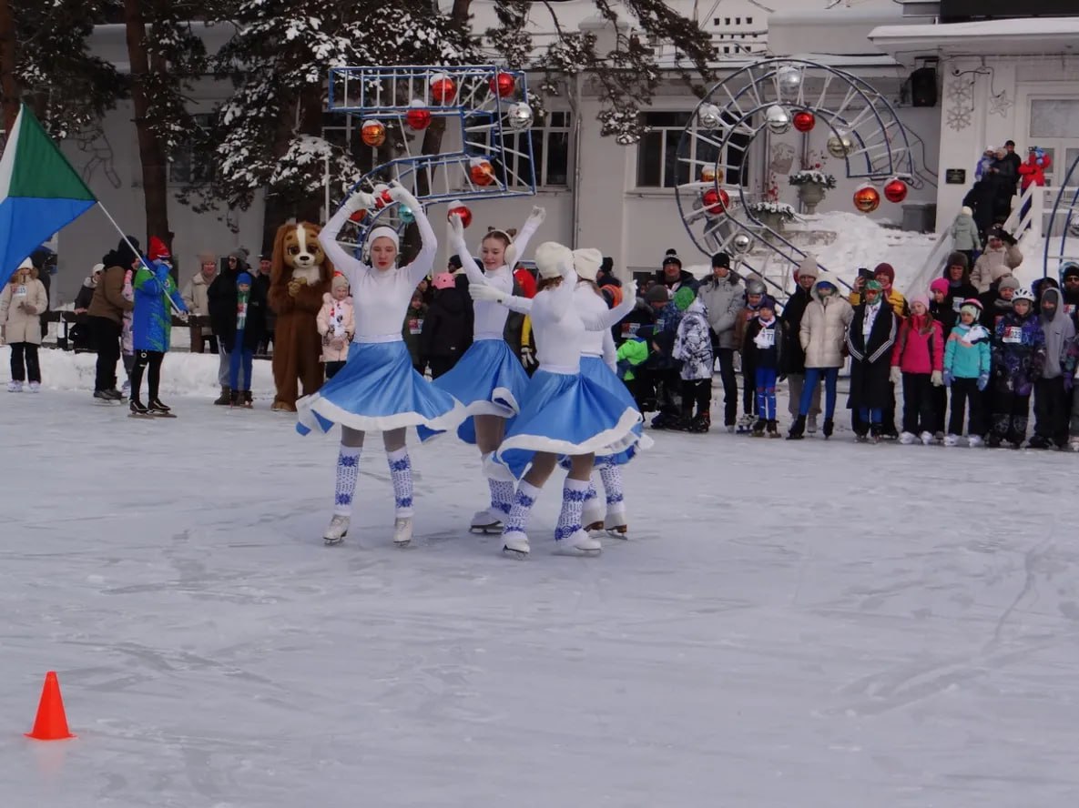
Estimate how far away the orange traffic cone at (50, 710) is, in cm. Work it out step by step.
Edges: (48, 670), (67, 739)
Physical size ≈ 22.0 cm
Apparent size = sqrt((67 - 48)^2 + (739 - 670)^2) = 72 px
Focal length ≈ 1730 px
Distance from the camera = focal length * physical size / apparent size = 1730 * 22.0 / 72 = 528.6 cm
